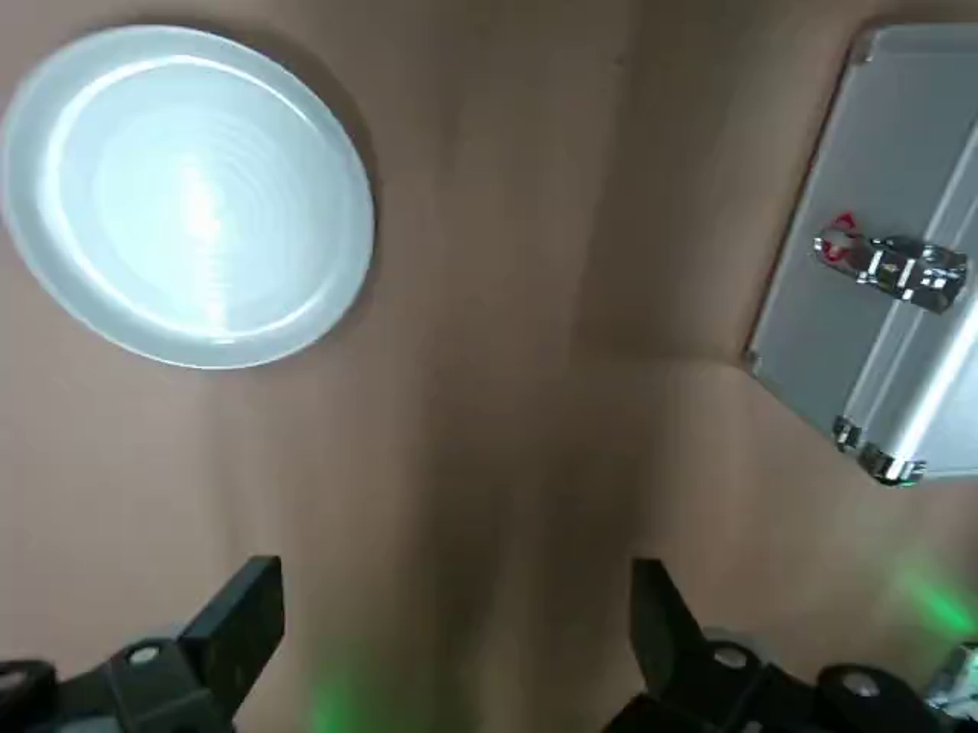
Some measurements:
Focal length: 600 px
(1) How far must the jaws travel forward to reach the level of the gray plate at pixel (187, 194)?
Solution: 18.6 centimeters.
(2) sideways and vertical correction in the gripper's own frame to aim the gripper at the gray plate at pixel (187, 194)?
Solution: Left by 16.4 centimeters / up by 12.8 centimeters.
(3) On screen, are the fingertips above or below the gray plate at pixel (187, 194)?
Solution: Below.
